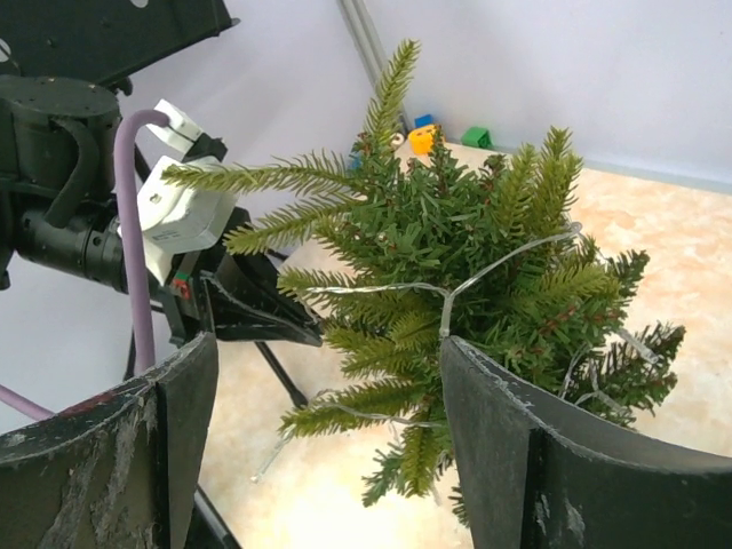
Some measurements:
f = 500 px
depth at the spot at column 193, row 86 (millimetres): 734
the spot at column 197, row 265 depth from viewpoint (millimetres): 281
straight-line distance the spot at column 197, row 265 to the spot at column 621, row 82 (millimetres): 630
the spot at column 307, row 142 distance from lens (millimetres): 911
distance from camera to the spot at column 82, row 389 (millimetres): 777
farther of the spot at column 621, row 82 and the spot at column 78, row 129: spot at column 621, row 82
